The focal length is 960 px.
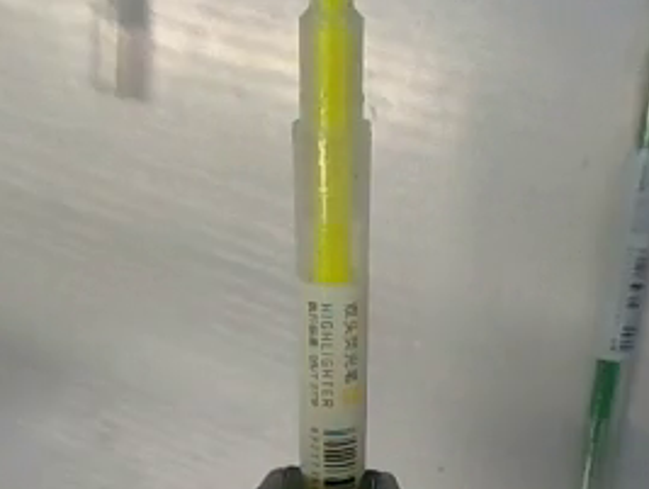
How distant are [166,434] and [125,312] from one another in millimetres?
34

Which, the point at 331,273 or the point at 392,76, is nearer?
the point at 331,273

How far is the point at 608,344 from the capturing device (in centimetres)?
22.5

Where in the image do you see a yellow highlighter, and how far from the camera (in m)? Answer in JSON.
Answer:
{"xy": [336, 210], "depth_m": 0.123}

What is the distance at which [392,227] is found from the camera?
0.235 m

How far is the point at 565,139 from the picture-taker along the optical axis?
0.737ft

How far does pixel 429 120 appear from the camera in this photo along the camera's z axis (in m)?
0.231

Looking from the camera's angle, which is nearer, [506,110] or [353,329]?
[353,329]

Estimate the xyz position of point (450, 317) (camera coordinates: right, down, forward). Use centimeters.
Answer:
(3.1, 1.8, 23.4)

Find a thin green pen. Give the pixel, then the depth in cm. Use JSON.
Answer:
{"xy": [638, 261], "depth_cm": 22.1}

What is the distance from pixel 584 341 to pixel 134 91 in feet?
0.416

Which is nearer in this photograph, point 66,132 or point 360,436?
point 360,436

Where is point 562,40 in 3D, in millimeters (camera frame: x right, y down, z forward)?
(55, -46, 223)

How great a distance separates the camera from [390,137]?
0.766 ft

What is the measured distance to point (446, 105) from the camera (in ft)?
0.755

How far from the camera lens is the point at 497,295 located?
0.231 metres

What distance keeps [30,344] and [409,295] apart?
104 millimetres

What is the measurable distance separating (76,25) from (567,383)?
5.91 inches

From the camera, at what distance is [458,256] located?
232 mm
